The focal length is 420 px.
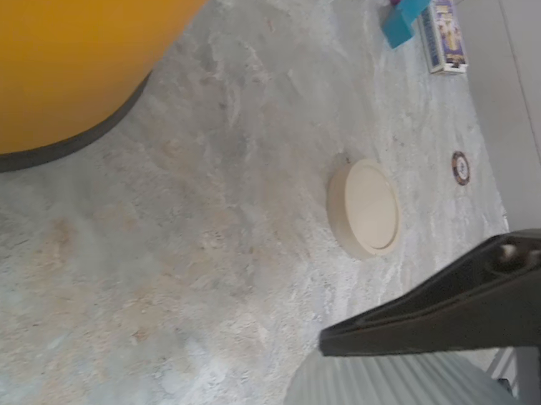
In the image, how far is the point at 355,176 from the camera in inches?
13.84

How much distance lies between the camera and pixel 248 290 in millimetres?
278

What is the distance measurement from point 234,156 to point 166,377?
0.142m

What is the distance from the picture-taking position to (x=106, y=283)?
0.226 meters

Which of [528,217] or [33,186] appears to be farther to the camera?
[528,217]

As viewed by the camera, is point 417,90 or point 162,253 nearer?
point 162,253

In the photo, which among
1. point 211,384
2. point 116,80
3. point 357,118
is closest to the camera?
point 116,80

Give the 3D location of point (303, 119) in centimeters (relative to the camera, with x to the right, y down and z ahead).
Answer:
(2.8, -6.0, 34.9)

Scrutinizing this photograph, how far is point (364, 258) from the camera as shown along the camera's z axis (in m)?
0.353

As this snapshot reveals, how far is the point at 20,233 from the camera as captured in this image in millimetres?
209

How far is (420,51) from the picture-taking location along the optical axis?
0.500m

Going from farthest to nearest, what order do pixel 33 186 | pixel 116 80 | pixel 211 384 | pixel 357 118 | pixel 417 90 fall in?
pixel 417 90, pixel 357 118, pixel 211 384, pixel 33 186, pixel 116 80

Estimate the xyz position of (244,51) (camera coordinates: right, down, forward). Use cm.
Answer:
(-1.7, -9.9, 32.5)

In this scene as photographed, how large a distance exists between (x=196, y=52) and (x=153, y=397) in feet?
0.671

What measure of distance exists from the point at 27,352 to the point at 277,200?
177 millimetres

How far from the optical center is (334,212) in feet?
1.117

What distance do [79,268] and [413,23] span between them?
441mm

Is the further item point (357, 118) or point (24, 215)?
point (357, 118)

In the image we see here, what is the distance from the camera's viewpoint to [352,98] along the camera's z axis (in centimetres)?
39.7

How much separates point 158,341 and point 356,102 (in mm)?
270

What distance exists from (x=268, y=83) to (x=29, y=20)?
21.6 cm

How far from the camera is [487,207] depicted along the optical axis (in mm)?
545

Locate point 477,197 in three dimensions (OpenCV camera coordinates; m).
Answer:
(0.269, -0.004, 0.529)
